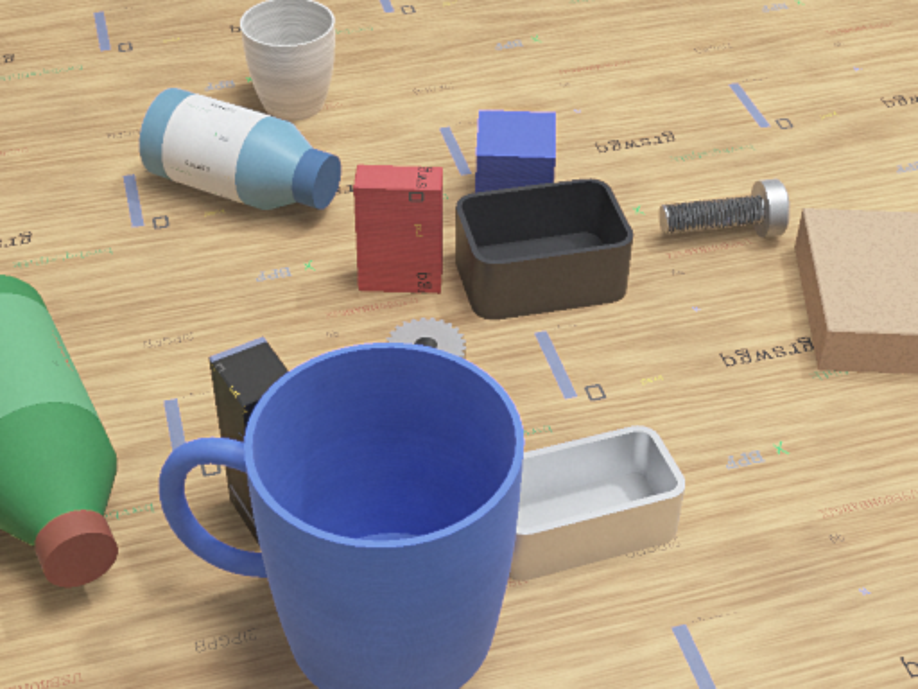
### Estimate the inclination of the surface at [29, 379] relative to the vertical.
77 deg

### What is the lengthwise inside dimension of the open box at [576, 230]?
3.0 inches

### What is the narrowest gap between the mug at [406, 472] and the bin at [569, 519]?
0.3 inches

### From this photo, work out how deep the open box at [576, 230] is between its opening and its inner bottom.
1.3 inches

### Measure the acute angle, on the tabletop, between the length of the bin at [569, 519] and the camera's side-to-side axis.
19 deg

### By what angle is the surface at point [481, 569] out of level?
88 deg

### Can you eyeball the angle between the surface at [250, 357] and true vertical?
90 deg

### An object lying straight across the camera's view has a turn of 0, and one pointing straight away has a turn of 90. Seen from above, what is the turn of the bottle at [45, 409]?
62 deg

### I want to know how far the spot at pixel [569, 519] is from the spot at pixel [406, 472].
2.7 inches

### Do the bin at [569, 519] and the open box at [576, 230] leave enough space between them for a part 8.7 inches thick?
no

